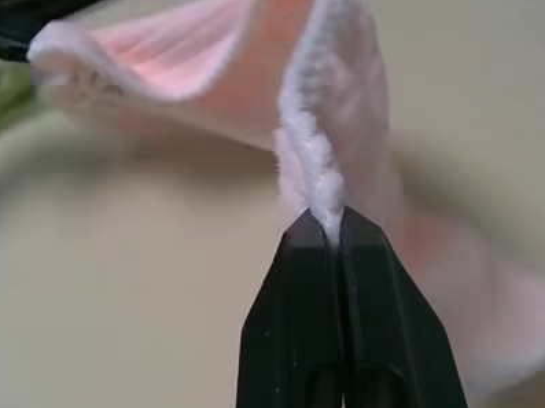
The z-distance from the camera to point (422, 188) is 14 in.
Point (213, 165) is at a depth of 17 in.
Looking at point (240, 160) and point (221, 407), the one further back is point (240, 160).
